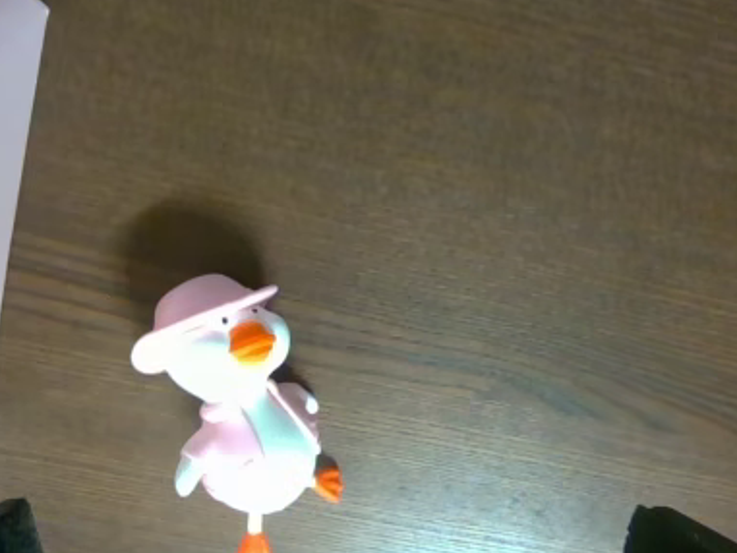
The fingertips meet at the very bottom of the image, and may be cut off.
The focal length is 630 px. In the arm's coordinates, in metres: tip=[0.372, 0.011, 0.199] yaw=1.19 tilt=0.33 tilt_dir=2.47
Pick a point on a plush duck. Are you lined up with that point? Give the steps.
Plush duck: at (215, 343)
Where the gripper would land: (299, 330)
Error right in the image ≈ -0.035 m
Error up in the image ≈ 0.003 m
Image right, in the arm's axes = (cos(yaw), sin(yaw)) = (cos(1.19), sin(1.19)) = (0.372, 0.928)
Image up, in the arm's axes = (-sin(yaw), cos(yaw)) = (-0.928, 0.372)
Move = error right × image right + error up × image up = -0.035 × (0.372, 0.928) + 0.003 × (-0.928, 0.372) = (-0.016, -0.031) m
New position = tip + move = (0.372, 0.011) + (-0.016, -0.031) = (0.356, -0.020) m
Length of the move = √((-0.016)² + (-0.031)²) = 0.035 m
Lined up (within 0.02 m)? 0.035 ≥ 0.02, so no
